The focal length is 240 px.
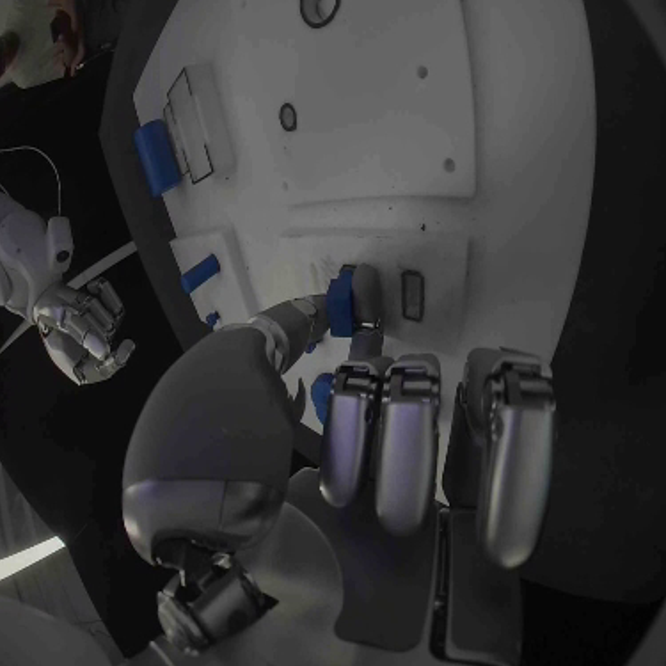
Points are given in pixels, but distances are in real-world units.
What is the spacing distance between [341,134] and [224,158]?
0.320ft

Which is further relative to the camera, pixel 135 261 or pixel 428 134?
pixel 135 261

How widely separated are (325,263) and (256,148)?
7.9 centimetres

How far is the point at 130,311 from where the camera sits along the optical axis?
36.29 inches

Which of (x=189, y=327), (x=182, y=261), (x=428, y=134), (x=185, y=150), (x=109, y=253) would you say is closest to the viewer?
(x=428, y=134)

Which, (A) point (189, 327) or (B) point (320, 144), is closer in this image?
(B) point (320, 144)

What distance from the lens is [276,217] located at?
15.9cm

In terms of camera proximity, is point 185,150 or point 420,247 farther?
point 185,150

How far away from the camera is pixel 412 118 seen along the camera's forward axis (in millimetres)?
79

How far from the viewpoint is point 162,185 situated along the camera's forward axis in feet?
0.600

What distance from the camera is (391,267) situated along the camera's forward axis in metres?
0.119

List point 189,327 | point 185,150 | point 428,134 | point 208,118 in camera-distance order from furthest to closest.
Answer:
point 189,327 > point 185,150 > point 208,118 > point 428,134

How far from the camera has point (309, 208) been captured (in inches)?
5.52

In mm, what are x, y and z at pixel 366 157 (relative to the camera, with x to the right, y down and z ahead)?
(16, -63, 98)

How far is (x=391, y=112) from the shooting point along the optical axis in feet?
0.268

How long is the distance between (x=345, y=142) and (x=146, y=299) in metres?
1.331

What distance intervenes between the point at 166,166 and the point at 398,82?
221 mm

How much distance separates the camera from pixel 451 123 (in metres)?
0.072

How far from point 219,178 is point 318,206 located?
102 millimetres

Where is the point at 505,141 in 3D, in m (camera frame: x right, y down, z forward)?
(0.068, -0.059, 0.069)

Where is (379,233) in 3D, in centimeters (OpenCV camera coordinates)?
(2.4, -4.0, 11.8)

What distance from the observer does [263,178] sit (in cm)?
14.7

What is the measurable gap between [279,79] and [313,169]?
4.5 cm
